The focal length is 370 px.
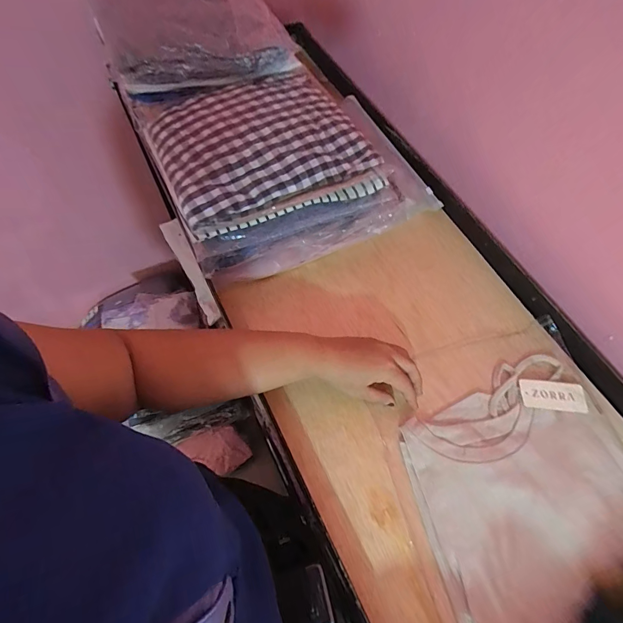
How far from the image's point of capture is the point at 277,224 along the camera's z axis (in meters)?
0.481

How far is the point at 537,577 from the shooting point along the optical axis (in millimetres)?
362

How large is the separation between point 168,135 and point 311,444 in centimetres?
43.0

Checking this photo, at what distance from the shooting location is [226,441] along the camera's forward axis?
47.21 inches

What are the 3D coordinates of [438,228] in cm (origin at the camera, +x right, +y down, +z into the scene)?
(20.0, -13.1, 57.9)

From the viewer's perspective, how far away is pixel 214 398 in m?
0.383

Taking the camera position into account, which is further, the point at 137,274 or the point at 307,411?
the point at 137,274

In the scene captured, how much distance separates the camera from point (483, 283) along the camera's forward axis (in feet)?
1.806

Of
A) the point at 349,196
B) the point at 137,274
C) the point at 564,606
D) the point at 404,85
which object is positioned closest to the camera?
the point at 564,606

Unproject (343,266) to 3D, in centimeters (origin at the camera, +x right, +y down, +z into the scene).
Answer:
(4.7, -6.7, 54.8)

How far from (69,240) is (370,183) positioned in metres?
0.946

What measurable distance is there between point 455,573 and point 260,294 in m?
0.391

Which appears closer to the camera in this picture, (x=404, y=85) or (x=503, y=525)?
(x=503, y=525)

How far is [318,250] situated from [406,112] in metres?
0.468

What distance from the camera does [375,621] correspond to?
35.9 cm

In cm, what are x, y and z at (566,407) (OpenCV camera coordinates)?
(31.3, 11.8, 45.0)

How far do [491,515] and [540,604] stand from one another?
79 mm

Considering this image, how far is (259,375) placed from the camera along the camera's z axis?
1.269 ft

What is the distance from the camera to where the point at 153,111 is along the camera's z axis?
51.9 cm

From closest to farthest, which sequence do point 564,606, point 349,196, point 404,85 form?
point 564,606
point 349,196
point 404,85

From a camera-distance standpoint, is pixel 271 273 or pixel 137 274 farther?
pixel 137 274

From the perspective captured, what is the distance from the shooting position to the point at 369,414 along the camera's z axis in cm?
44.6

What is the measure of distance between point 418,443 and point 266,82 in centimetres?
53.2
